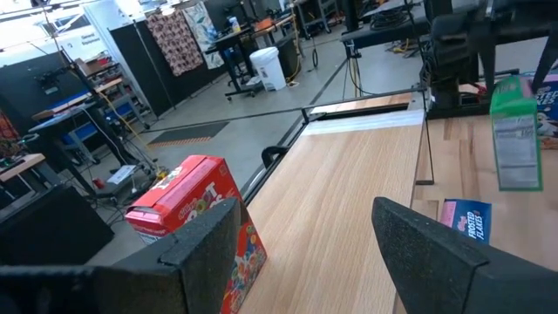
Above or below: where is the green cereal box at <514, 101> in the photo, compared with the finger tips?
above
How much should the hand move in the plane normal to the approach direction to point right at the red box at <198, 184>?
left by 7.1 cm and down by 3.2 cm
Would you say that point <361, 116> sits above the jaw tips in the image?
yes
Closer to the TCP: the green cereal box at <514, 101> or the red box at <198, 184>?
the red box
